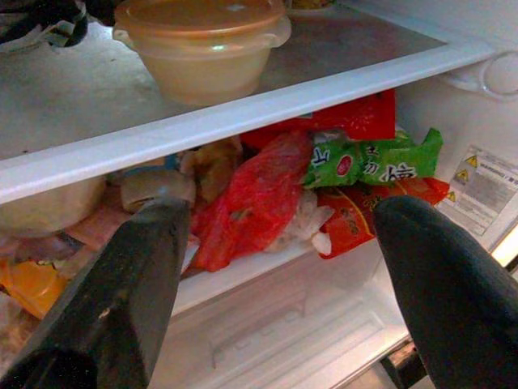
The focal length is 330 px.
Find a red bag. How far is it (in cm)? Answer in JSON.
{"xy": [254, 210], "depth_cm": 33.5}
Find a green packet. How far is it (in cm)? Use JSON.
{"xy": [341, 162], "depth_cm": 35.0}
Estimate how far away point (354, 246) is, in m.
0.37
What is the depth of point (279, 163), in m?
0.33
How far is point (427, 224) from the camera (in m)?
0.08
